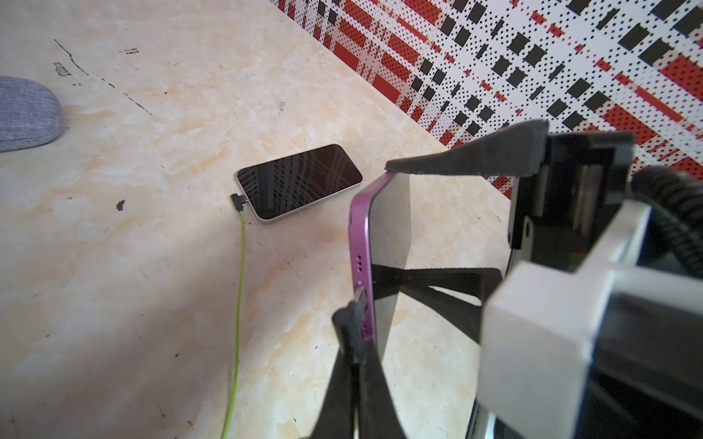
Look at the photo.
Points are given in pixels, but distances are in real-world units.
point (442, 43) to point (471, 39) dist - 5 centimeters
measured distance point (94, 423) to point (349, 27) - 63 centimeters
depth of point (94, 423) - 16 centimeters
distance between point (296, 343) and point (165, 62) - 38 centimeters
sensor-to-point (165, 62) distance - 33 centimeters
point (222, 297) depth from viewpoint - 22 centimeters
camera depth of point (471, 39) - 41 centimeters
